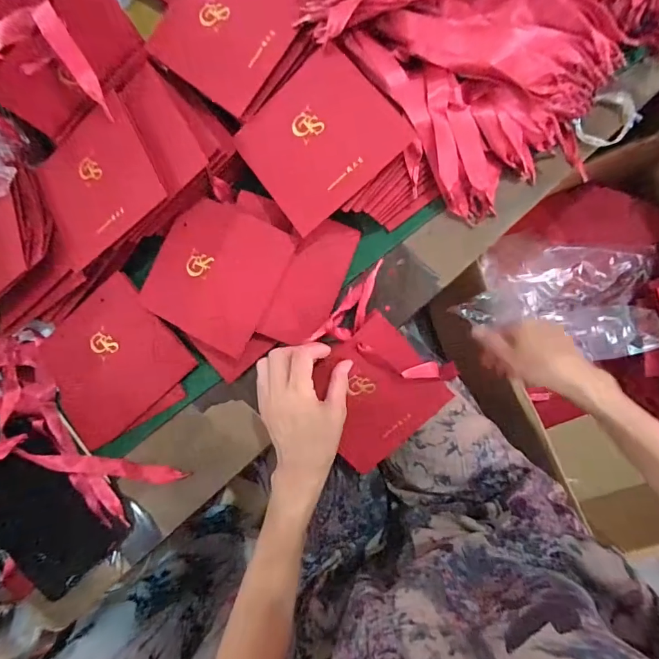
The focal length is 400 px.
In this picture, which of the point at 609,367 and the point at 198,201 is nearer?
the point at 198,201

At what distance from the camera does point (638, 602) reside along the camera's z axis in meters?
0.358

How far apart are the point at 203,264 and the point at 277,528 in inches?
10.71

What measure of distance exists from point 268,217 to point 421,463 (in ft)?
1.095

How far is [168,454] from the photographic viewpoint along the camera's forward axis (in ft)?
1.513

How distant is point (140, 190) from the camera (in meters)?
0.405

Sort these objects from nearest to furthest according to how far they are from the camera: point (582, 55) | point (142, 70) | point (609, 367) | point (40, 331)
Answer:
point (582, 55) → point (142, 70) → point (40, 331) → point (609, 367)

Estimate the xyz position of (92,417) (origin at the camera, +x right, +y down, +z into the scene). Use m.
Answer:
(-0.278, 0.103, 0.474)

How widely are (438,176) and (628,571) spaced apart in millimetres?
408

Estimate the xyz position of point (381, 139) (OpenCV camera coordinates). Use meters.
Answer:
(0.049, -0.179, 0.380)

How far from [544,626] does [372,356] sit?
0.246 m

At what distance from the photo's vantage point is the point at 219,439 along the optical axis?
1.503 ft

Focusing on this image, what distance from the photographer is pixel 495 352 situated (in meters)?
0.439

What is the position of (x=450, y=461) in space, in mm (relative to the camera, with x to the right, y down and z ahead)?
(141, 153, 470)

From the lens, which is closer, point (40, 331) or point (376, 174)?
point (376, 174)

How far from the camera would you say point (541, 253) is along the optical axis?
2.362 feet

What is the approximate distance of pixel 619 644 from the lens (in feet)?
0.776

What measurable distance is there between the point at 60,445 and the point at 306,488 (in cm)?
31.4

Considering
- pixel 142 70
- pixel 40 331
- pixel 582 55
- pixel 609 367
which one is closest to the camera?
pixel 582 55

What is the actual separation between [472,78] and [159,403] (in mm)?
463

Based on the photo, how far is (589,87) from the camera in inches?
14.54

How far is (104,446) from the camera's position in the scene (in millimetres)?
474

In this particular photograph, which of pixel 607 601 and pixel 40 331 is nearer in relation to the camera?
pixel 607 601
